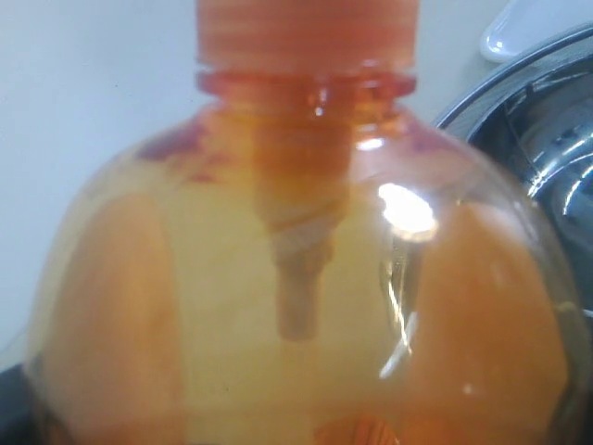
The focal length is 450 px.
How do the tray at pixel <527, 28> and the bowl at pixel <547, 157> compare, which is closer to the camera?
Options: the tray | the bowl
the bowl
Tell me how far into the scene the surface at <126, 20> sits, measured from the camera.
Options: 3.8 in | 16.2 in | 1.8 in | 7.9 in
16.2 in
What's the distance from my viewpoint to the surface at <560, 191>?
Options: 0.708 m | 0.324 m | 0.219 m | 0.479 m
0.219 m
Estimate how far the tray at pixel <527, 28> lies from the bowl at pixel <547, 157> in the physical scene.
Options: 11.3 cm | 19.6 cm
19.6 cm
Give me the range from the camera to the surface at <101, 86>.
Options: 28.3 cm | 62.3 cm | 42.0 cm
42.0 cm
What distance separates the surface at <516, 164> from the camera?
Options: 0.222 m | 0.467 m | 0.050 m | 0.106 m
0.222 m
